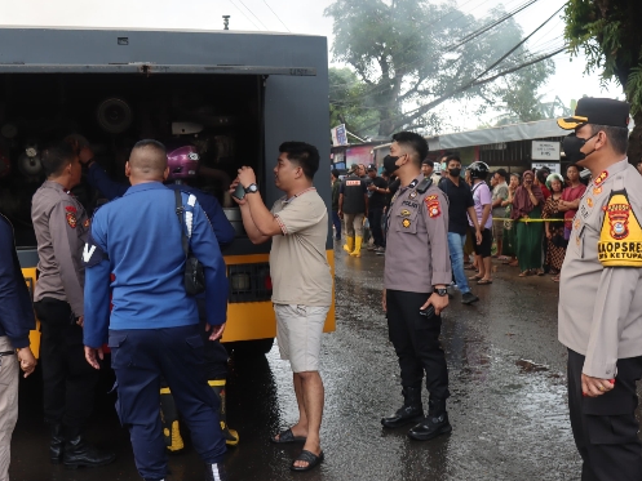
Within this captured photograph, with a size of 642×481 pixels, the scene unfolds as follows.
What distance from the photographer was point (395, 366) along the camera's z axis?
639cm

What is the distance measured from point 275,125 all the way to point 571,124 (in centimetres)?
218

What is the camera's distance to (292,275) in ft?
14.2

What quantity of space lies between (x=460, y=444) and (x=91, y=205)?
10.7 ft

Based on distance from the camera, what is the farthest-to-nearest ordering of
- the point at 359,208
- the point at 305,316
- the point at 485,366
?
the point at 359,208
the point at 485,366
the point at 305,316

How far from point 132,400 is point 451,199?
6675 millimetres

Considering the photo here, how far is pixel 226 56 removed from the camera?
4.81 m

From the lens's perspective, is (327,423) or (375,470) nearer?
(375,470)

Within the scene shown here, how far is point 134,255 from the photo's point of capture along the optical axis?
356 cm

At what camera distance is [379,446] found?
452 centimetres

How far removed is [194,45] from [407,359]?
8.00 feet

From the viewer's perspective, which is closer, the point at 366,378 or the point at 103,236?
the point at 103,236

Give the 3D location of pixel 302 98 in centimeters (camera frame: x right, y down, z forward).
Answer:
(-12, -96, 502)

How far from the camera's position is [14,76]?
554 cm

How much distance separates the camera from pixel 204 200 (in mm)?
4390

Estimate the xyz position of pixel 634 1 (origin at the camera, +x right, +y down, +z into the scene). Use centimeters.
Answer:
(382, -291, 892)

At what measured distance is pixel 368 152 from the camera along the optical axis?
26970 mm

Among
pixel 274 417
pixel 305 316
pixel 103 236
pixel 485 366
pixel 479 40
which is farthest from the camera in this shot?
pixel 479 40

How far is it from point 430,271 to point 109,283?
6.37 ft

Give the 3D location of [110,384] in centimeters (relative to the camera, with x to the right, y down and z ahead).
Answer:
(-172, 118, 610)

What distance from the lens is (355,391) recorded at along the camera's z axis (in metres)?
5.73

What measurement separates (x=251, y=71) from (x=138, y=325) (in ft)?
5.66

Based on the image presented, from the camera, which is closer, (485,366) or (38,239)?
(38,239)
